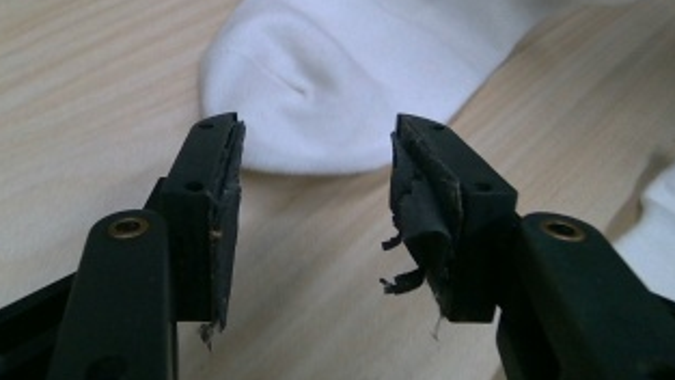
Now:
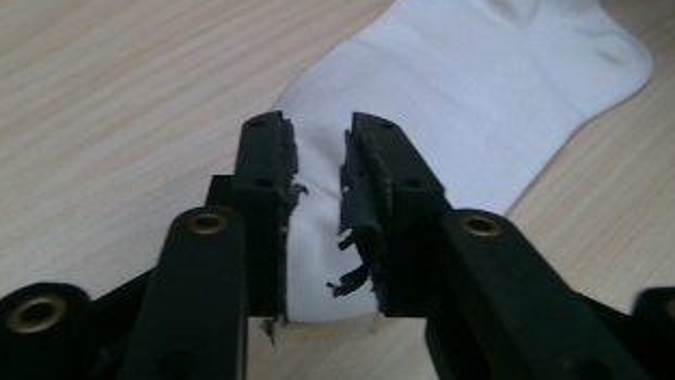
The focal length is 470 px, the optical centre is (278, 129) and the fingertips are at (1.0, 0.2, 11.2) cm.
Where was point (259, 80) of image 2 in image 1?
[189, 33]
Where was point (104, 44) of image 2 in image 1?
out of view
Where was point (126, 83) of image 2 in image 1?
[45, 32]
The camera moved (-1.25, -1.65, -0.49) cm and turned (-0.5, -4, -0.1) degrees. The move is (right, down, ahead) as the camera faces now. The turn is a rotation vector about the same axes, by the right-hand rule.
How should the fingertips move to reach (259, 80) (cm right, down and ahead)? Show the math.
In image 1: (189, 33)
Lens distortion: small
With the camera's turn undone = (189, 33) rotated by (0.5, 4, 0.1) degrees = (223, 30)
Disparity in y = 30 − 80 = -50 px
Pixels from centre = 30 − 129 = -99 px
Depth = (focal length × move down − pixels from centre × move ahead) ÷ disparity = (470 × (-1.65) − (-99) × (-0.49)) ÷ (-50) = (-775.5 − 48.51) ÷ (-50) = -824.01 ÷ (-50) = 16.5 cm
Right of the camera = (x − centre x) × depth ÷ focal length = (259 − 278) × 16.5 ÷ 470 = -0.7 cm
Down from the camera = (y − centre y) × depth ÷ focal length = (80 − 129) × 16.5 ÷ 470 = -1.7 cm
Offset = (right, down, depth) − fingertips = (-0.7, -1.7, 16.5) − (1.0, 0.2, 11.2) = (-1.7, -1.9, 5.3) cm
Would closing now pinch that exact spot? no
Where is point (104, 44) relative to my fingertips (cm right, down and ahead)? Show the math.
In image 1: out of view, so can't triangulate
Depth ≈ 16.5 cm
Right of the camera = (x − centre x) × depth ÷ focal length = (104 − 278) × 16.5 ÷ 470 = -6.1 cm
Down from the camera = (y − centre y) × depth ÷ focal length = (44 − 129) × 16.5 ÷ 470 = -3.0 cm
Offset = (right, down, depth) − fingertips = (-6.1, -3.0, 16.5) − (1.0, 0.2, 11.2) = (-7.1, -3.2, 5.3) cm
Would closing now pinch that exact spot? no
